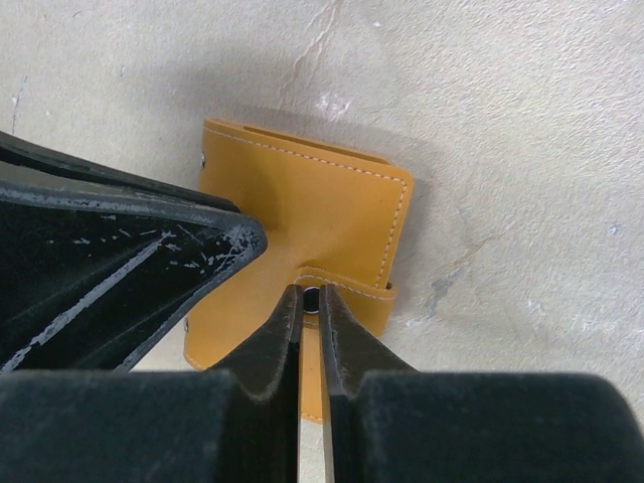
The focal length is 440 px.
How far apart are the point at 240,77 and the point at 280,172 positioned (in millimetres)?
41

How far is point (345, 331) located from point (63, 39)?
0.172 meters

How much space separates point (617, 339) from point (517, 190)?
0.200ft

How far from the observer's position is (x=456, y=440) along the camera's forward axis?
0.102 ft

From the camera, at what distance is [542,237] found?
5.66 inches

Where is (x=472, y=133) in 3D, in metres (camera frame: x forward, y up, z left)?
(0.141, 0.035, -0.048)

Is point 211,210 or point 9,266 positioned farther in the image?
point 211,210

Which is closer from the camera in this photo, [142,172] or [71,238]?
[71,238]

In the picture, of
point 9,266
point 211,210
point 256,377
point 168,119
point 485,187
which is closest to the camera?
point 256,377

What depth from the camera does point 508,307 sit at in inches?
6.06

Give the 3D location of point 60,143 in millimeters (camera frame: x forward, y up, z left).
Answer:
(195, 44, 118)

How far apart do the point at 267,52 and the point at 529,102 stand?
8.9cm

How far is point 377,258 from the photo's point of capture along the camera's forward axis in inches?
5.74

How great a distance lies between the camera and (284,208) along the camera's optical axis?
152 mm

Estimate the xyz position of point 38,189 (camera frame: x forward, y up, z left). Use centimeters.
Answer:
(8.9, 1.1, 5.9)

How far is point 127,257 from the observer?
113 millimetres

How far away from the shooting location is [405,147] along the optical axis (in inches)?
5.88

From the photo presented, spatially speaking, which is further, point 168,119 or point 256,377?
point 168,119

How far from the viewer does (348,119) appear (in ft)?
0.500

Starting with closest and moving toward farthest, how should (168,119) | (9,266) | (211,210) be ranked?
(9,266)
(211,210)
(168,119)

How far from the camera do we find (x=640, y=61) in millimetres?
123

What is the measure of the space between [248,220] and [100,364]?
2.25 inches

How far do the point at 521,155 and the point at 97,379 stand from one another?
0.453 feet
